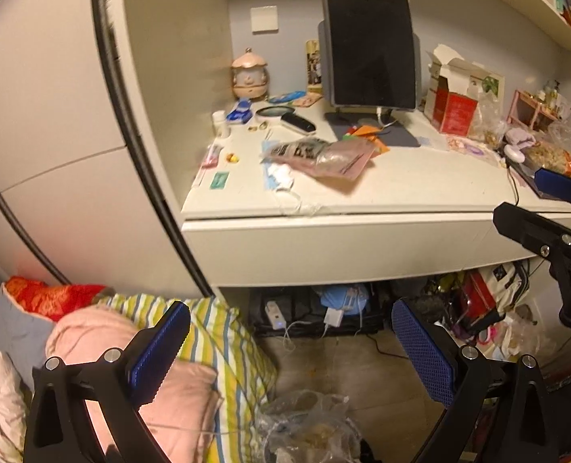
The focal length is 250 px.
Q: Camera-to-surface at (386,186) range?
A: 38.7 cm
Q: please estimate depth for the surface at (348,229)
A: 36.8 cm
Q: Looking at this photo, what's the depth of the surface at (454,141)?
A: 51.6 cm
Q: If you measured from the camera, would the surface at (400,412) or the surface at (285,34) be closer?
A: the surface at (285,34)
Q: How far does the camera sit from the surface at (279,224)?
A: 36.5 cm
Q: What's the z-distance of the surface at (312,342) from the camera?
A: 94.3 cm
